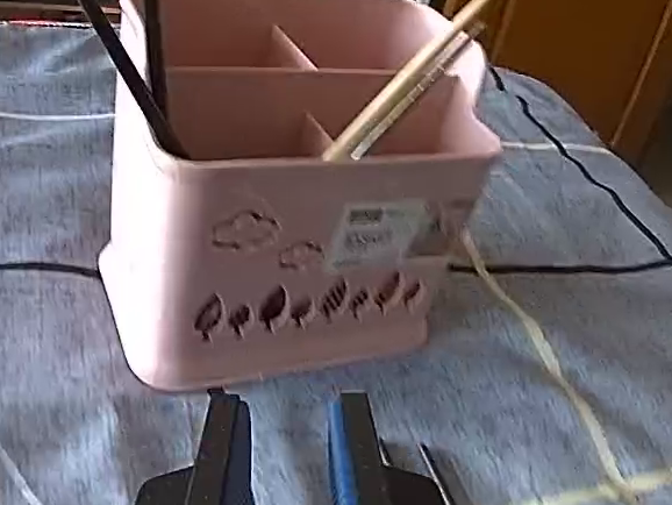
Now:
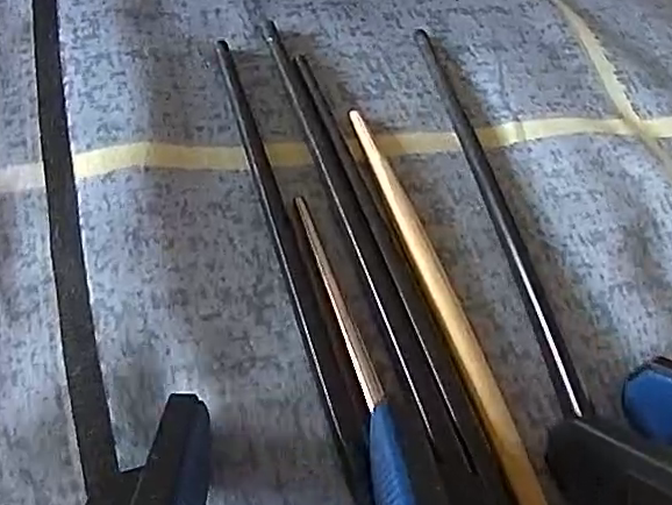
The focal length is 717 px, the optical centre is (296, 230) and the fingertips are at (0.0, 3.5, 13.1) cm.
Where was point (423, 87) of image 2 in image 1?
[480, 480]
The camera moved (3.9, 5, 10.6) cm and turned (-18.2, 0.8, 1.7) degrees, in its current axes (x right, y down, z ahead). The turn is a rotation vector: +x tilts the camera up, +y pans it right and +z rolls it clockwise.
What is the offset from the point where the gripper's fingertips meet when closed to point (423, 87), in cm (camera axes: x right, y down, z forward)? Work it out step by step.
In image 1: (480, 480)
Lens distortion: too large to triangulate
Depth ≈ 19.6 cm
Right of the camera ≈ 3.6 cm
Down from the camera ≈ -4.0 cm
Offset = (right, down, depth) − fingertips = (3.6, -4.0, 19.6) − (0.0, 3.5, 13.1) = (3.6, -7.5, 6.5) cm
Between the fingers? no
